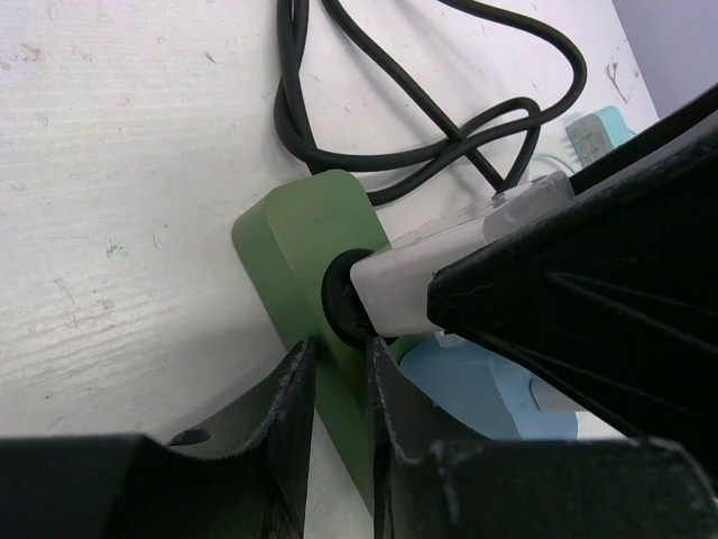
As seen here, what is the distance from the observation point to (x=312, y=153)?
171mm

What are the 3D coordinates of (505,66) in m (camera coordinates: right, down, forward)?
(0.101, -0.150, 0.315)

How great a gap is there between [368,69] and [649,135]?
0.488ft

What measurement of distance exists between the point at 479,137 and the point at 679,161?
174mm

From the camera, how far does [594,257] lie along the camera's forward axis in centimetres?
8.1

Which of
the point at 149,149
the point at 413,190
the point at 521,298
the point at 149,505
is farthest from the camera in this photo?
the point at 413,190

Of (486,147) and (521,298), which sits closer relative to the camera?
(521,298)

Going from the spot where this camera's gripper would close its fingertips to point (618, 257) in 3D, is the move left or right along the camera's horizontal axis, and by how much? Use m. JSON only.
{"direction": "right", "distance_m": 0.054}

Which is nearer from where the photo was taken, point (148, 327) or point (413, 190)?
point (148, 327)

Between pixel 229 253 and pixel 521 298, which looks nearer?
pixel 521 298

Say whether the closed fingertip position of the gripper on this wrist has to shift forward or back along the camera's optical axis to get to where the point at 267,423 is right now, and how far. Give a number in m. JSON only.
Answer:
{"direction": "back", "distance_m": 0.070}

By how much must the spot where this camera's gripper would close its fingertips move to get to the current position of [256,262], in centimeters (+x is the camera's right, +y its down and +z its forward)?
(-3.1, -2.8, 0.6)

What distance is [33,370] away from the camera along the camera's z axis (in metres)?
0.119

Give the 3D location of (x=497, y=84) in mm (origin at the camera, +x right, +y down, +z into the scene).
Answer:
(91, -130, 301)

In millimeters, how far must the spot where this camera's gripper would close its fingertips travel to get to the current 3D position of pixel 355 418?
26

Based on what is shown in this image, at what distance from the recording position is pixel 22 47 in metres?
0.137

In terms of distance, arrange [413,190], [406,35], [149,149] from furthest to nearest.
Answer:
[406,35], [413,190], [149,149]

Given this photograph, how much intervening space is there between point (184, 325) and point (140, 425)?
3.3 cm

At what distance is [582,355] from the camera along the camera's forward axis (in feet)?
0.297

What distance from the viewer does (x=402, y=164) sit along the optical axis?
19.7cm

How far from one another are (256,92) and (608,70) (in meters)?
0.414

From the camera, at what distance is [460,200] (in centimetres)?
24.6

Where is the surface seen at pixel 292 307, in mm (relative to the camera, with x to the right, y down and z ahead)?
(-25, 12, 149)

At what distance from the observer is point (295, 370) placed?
0.362 ft

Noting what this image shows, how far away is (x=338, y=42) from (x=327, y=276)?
0.455 ft

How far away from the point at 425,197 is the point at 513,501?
208mm

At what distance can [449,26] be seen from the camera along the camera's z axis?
0.284 metres
